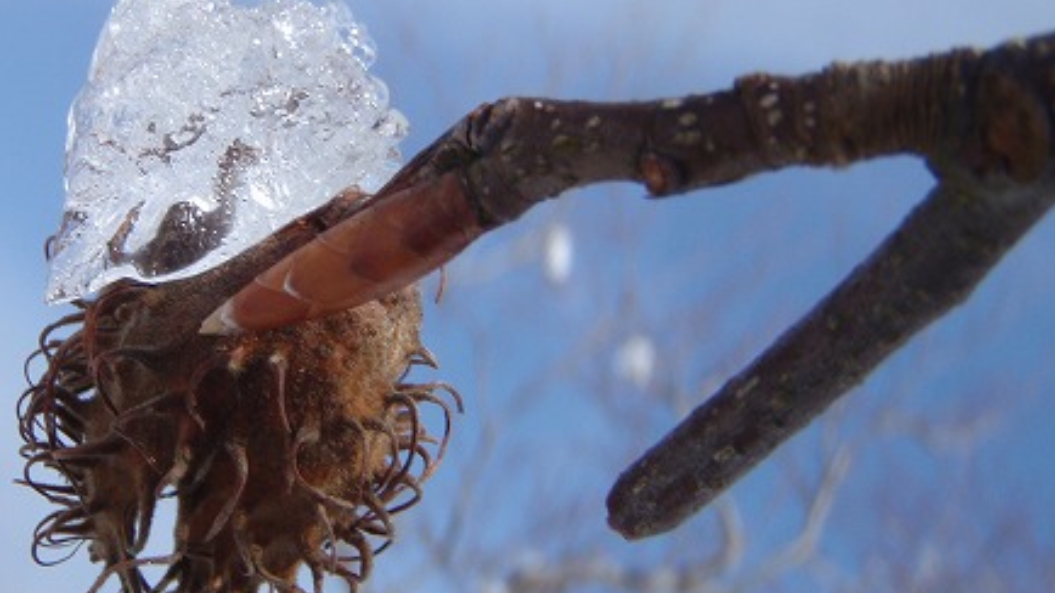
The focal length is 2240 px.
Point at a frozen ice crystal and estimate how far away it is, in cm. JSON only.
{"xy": [210, 117], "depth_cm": 11.0}
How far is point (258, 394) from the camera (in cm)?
10.6
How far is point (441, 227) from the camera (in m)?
0.088
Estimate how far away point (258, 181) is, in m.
0.105
